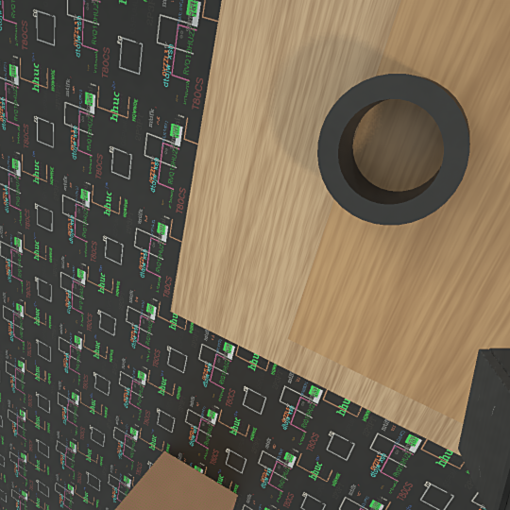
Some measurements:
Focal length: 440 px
The lateral shift required before the jaws line up with the roll of tape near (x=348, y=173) is 6.8 centimeters right.
Point (x=209, y=109) is located 37.5 centimeters from the end effector's fingertips.
For a straight-on approach to point (x=430, y=8), shift the end effector 12.2 centimeters right and 10.5 centimeters up.
The left-right offset of point (x=357, y=298) with respect to the end effector is 8.7 centimeters right.
